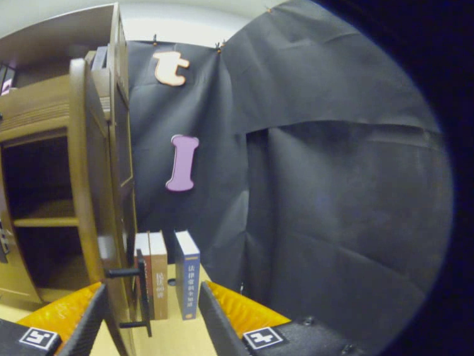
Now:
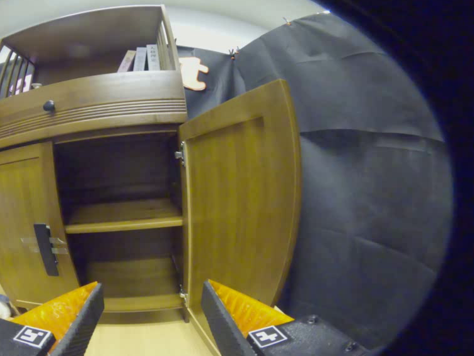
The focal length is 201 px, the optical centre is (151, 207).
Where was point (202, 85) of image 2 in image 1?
[180, 80]
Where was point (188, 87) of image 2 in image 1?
[165, 83]
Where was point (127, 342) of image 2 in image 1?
hidden
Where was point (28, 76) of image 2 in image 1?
[8, 80]
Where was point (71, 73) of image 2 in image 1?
[47, 75]
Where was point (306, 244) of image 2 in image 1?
[284, 251]
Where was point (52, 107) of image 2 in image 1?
out of view
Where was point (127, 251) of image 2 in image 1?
hidden
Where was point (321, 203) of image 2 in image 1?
[302, 206]
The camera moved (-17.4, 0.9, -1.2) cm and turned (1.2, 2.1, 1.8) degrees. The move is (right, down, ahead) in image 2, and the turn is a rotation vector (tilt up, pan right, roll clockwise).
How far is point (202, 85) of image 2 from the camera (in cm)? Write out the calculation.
Same point in image 1: (180, 80)
Lens distortion: too large to triangulate
Depth ≈ 87.4 cm
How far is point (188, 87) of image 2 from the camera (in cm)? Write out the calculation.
Same point in image 1: (165, 83)
Lens distortion: too large to triangulate
Depth ≈ 86.0 cm
